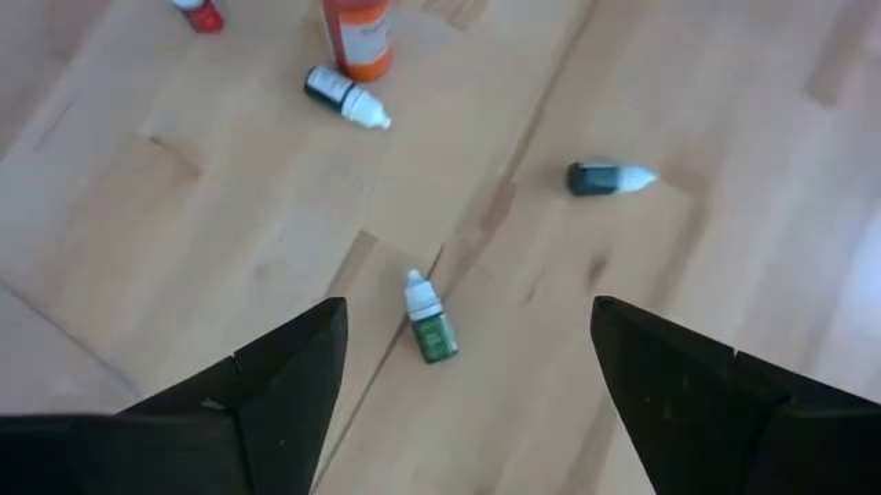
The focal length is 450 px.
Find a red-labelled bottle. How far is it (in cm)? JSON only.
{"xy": [368, 43], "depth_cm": 21.2}
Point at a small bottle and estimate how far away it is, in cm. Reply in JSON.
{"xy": [432, 329], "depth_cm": 23.0}
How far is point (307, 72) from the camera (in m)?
0.248
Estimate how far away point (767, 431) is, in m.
0.062
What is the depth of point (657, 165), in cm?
26.5
